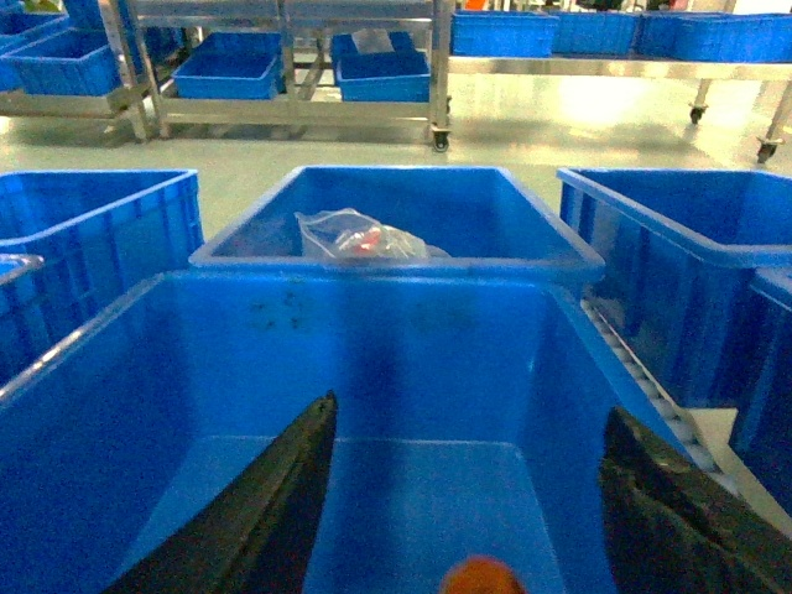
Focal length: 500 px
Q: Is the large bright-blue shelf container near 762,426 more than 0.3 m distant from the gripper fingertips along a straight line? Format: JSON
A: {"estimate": true}
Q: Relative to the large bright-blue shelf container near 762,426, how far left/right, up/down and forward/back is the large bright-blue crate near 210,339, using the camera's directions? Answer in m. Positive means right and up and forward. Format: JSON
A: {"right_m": -0.460, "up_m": 0.074, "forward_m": -0.008}
